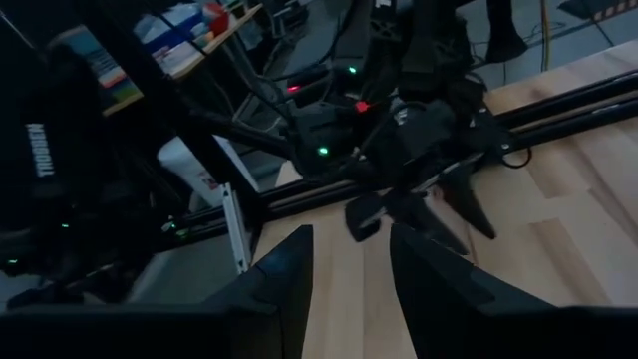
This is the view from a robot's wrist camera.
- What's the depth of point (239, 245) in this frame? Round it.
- approx. 2 ft
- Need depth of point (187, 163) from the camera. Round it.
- approx. 7 ft
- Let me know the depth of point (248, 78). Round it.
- approx. 12 ft
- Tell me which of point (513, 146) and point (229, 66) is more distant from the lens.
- point (229, 66)
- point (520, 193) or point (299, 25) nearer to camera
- point (520, 193)
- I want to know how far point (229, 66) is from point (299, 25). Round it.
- approx. 5 ft
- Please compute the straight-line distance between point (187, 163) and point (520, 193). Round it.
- approx. 6 ft
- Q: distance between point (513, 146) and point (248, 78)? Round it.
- approx. 11 ft
